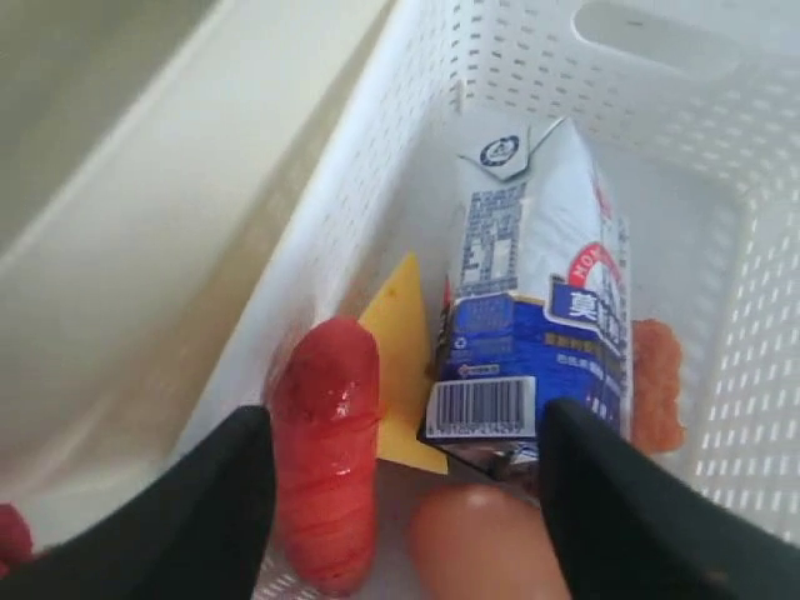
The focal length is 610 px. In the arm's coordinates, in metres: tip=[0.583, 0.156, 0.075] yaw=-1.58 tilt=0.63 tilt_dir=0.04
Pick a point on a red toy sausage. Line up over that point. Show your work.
Red toy sausage: at (328, 451)
Where the gripper would land: (405, 448)
Offset right in the image ≈ -0.019 m
Offset up in the image ≈ 0.000 m
Image right, in the arm's axes = (cos(yaw), sin(yaw)) = (cos(-1.58), sin(-1.58)) = (-0.009, -1.000)
Image up, in the arm's axes = (-sin(yaw), cos(yaw)) = (1.000, -0.009)
Move = offset right × image right + offset up × image up = -0.019 × (-0.009, -1.000) + 0.000 × (1.000, -0.009) = (0.000, 0.019) m
Goal = tip + move = (0.583, 0.156) + (0.000, 0.019) = (0.583, 0.175) m
Distance to move = √(0.000² + 0.019²) = 0.019 m
Already lined up (within 0.02 m)? 0.019 < 0.02, so yes
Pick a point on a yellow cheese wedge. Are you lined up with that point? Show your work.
Yellow cheese wedge: at (406, 363)
Where the gripper would land: (405, 448)
Offset right in the image ≈ 0.001 m
Offset up in the image ≈ 0.026 m
Image right, in the arm's axes = (cos(yaw), sin(yaw)) = (cos(-1.58), sin(-1.58)) = (-0.009, -1.000)
Image up, in the arm's axes = (-sin(yaw), cos(yaw)) = (1.000, -0.009)
Move = offset right × image right + offset up × image up = 0.001 × (-0.009, -1.000) + 0.026 × (1.000, -0.009) = (0.026, -0.001) m
Goal = tip + move = (0.583, 0.156) + (0.026, -0.001) = (0.609, 0.155) m
Distance to move = √(0.026² + (-0.001)²) = 0.026 m
Lined up (within 0.02 m)? 0.026 ≥ 0.02, so no
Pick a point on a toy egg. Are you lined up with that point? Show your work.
Toy egg: at (481, 544)
Where the gripper would land: (405, 448)
Offset right in the image ≈ 0.022 m
Offset up in the image ≈ -0.025 m
Image right, in the arm's axes = (cos(yaw), sin(yaw)) = (cos(-1.58), sin(-1.58)) = (-0.009, -1.000)
Image up, in the arm's axes = (-sin(yaw), cos(yaw)) = (1.000, -0.009)
Move = offset right × image right + offset up × image up = 0.022 × (-0.009, -1.000) + (-0.025) × (1.000, -0.009) = (-0.025, -0.022) m
Goal = tip + move = (0.583, 0.156) + (-0.025, -0.022) = (0.558, 0.134) m
Distance to move = √((-0.025)² + (-0.022)²) = 0.033 m
Lined up (within 0.02 m)? 0.033 ≥ 0.02, so no
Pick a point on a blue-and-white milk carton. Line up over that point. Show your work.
Blue-and-white milk carton: at (538, 288)
Where the gripper would land: (405, 448)
Offset right in the image ≈ 0.036 m
Offset up in the image ≈ 0.042 m
Image right, in the arm's axes = (cos(yaw), sin(yaw)) = (cos(-1.58), sin(-1.58)) = (-0.009, -1.000)
Image up, in the arm's axes = (-sin(yaw), cos(yaw)) = (1.000, -0.009)
Move = offset right × image right + offset up × image up = 0.036 × (-0.009, -1.000) + 0.042 × (1.000, -0.009) = (0.042, -0.036) m
Goal = tip + move = (0.583, 0.156) + (0.042, -0.036) = (0.625, 0.120) m
Distance to move = √(0.042² + (-0.036)²) = 0.055 m
Already lined up (within 0.02 m)? 0.055 ≥ 0.02, so no
